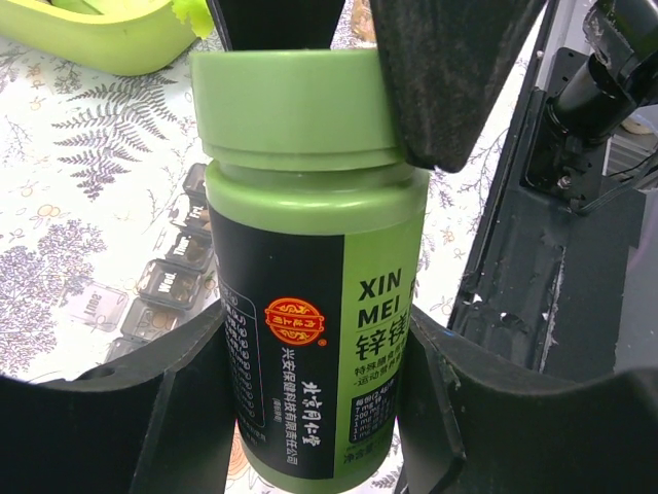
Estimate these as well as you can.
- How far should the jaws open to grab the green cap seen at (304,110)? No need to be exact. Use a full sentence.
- A gripper closing on the green cap seen at (304,110) needs an opening of about 2 cm.
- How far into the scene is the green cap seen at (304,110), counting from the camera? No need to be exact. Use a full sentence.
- The green cap seen at (304,110) has a depth from the camera of 7 cm.
